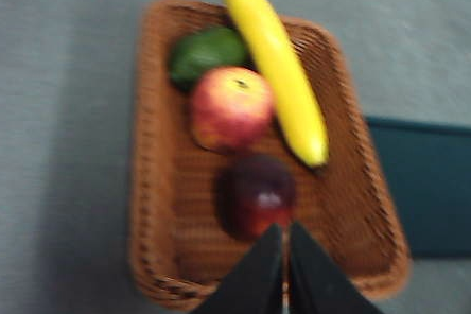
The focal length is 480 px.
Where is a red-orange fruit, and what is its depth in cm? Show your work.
Position in the image: (229, 107)
Edges: (190, 108), (273, 108)
Apparent span = 273 - 190 = 83 px
True span ~ 6.8 cm
Distance = focal length * true span / apparent span = 480 * 6.8 / 83 = 39.3 cm
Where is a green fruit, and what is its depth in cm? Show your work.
Position in the image: (206, 54)
Edges: (168, 70), (242, 40)
Apparent span = sqrt((242 - 168)**2 + (70 - 40)**2) = 80 px
True span ~ 7.3 cm
Distance = focal length * true span / apparent span = 480 * 7.3 / 80 = 43.8 cm
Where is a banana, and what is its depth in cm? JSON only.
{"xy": [279, 63], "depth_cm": 43.8}
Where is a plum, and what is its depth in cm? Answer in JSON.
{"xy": [257, 193], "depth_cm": 34.2}
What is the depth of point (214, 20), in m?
0.473
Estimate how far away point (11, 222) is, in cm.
33.8
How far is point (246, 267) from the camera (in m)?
0.097
